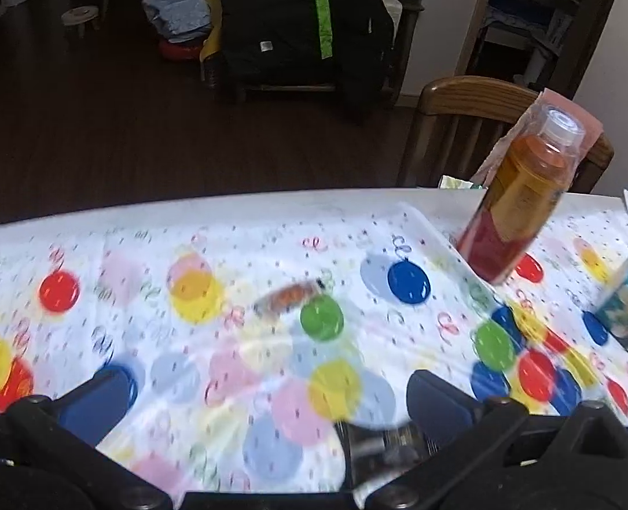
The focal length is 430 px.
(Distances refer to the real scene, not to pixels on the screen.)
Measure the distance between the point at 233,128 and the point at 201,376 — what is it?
157.4cm

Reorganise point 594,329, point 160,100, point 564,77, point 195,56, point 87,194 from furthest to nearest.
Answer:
point 564,77
point 195,56
point 160,100
point 87,194
point 594,329

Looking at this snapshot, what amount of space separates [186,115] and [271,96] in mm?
416

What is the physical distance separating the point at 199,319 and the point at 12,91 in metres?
2.330

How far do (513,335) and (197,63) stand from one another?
219.8cm

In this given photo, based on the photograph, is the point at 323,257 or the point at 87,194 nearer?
the point at 323,257

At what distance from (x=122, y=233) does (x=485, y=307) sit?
0.358 m

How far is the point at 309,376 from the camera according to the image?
32.7 centimetres

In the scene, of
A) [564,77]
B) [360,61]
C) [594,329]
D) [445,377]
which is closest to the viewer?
[445,377]

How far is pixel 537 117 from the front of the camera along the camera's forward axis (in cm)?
31.5

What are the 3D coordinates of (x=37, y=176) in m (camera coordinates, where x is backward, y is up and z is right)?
(-1.414, 0.320, -1.064)

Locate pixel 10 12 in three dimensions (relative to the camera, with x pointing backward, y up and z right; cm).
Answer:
(-273.0, 228.0, -267.6)

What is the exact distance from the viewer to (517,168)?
0.336 meters

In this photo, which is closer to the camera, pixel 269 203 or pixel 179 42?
pixel 269 203

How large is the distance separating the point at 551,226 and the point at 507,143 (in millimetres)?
363

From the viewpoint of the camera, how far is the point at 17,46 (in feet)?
7.265

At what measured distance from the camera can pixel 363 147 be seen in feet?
5.819

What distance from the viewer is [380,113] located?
1.980m

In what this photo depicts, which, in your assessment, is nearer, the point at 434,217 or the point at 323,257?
the point at 323,257

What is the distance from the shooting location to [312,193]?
464 mm

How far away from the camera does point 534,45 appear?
2.667 m

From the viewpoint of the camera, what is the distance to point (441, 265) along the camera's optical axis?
1.366ft

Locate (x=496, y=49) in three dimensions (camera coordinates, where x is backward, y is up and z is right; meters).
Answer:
(-2.939, 1.630, 1.480)
